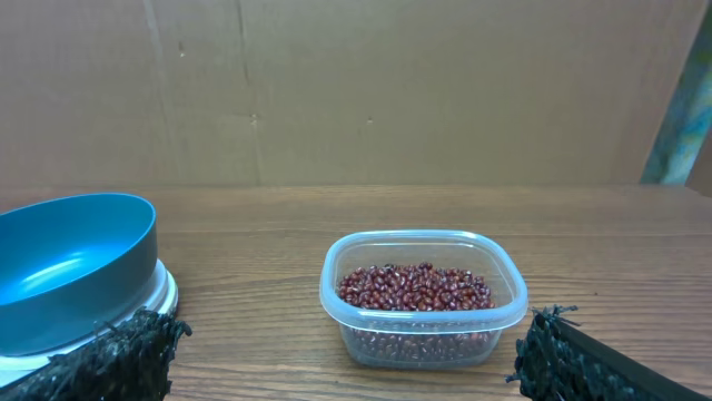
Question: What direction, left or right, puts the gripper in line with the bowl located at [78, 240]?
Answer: left

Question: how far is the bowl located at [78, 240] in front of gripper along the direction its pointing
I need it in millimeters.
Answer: 242mm

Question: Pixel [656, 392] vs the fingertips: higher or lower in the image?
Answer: lower

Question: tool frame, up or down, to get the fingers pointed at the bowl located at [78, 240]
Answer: down

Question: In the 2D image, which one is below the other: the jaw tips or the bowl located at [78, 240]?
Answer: the jaw tips

